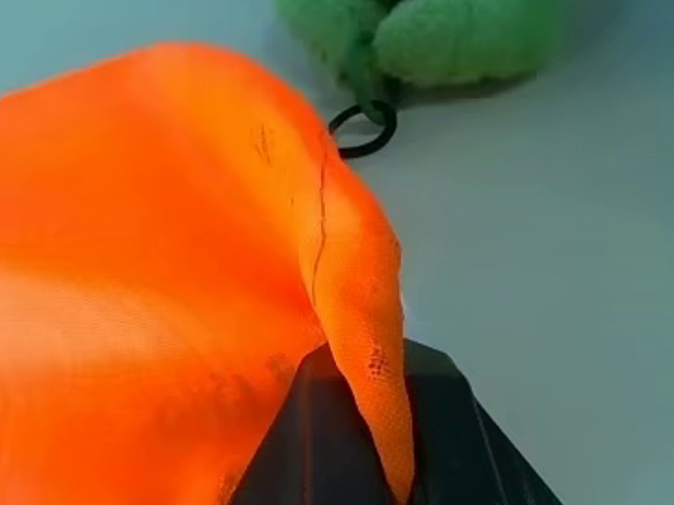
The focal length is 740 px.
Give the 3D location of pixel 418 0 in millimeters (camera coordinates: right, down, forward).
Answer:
(20, -63, 189)

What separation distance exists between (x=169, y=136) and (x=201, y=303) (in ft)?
0.114

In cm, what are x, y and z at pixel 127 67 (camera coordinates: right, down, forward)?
(-4.0, -3.5, 14.0)

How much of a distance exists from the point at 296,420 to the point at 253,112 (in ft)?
0.186

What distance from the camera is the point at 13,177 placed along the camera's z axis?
132 mm

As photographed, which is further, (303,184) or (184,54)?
(184,54)

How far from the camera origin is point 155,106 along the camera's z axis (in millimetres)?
132

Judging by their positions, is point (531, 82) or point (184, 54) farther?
point (531, 82)

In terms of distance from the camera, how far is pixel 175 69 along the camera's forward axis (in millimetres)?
131

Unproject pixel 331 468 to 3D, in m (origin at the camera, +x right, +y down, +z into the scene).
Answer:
(-0.001, 0.020, 0.065)

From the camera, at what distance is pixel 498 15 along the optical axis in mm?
185

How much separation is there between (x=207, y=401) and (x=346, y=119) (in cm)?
11.7

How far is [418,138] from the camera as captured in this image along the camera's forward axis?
0.649ft

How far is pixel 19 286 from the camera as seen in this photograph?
0.386 feet

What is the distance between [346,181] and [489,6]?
4.40 inches

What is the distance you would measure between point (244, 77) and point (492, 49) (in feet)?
0.298

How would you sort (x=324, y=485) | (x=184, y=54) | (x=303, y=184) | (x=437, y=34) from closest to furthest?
(x=324, y=485), (x=303, y=184), (x=184, y=54), (x=437, y=34)

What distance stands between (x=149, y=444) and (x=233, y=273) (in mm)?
29

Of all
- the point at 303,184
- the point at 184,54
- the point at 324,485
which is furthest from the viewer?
the point at 184,54

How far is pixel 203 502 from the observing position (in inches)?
3.37

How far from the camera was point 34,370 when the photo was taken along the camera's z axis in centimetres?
10.8

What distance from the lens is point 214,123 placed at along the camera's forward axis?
0.398 feet

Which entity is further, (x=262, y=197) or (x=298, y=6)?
(x=298, y=6)
